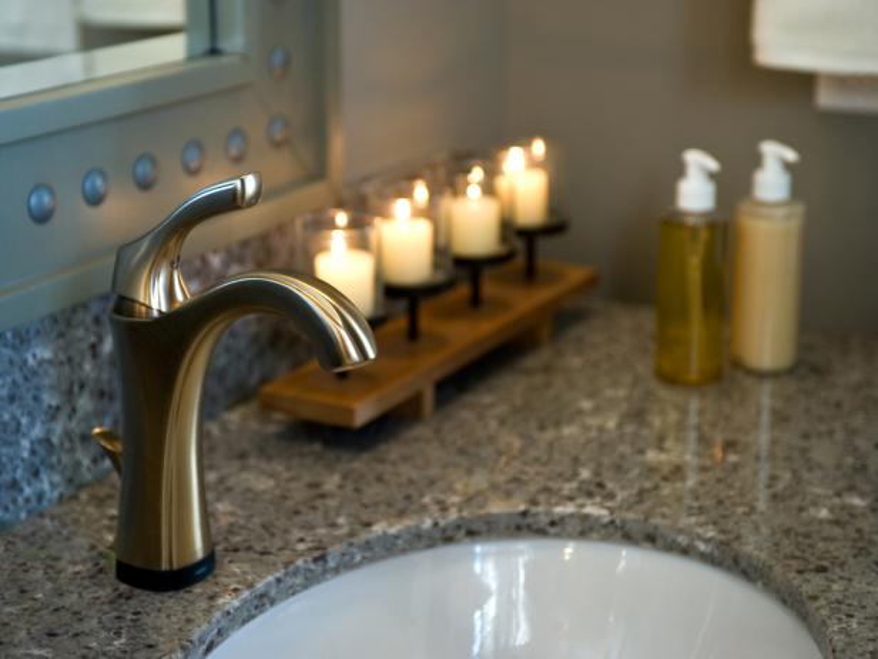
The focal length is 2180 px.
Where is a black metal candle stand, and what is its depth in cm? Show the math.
Location: (418, 297)
Edge pixels: (406, 335), (439, 273)
Span in pixels = √((439 − 406)² + (335 − 273)²) = 70 px
Actual span ≈ 5.1 cm
Distance from the camera = focal length × actual span ÷ span in pixels = 2180 × 5.1 ÷ 70 = 158.8 cm
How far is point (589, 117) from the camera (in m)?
1.811
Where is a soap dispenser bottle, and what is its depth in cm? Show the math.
Location: (690, 280)
Edge pixels: (687, 382), (696, 149)
Span in pixels = √((696 − 687)² + (382 − 149)²) = 233 px
Actual span ≈ 17.2 cm
Distance from the camera = focal length × actual span ÷ span in pixels = 2180 × 17.2 ÷ 233 = 160.9 cm
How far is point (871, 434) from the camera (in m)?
1.530
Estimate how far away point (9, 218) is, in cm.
133.5
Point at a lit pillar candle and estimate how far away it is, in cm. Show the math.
Location: (348, 268)
Edge pixels: (335, 217), (371, 314)
Span in pixels = √((371 − 335)² + (314 − 217)²) = 103 px
Actual span ≈ 7.1 cm
Distance from the camera = focal length × actual span ÷ span in pixels = 2180 × 7.1 ÷ 103 = 150.3 cm
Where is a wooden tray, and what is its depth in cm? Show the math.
Location: (431, 350)
Edge pixels: (265, 407), (593, 270)
Span in pixels = √((593 − 265)² + (407 − 270)²) = 355 px
Actual span ≈ 25.7 cm
Distance from the camera = focal length × actual span ÷ span in pixels = 2180 × 25.7 ÷ 355 = 157.8 cm
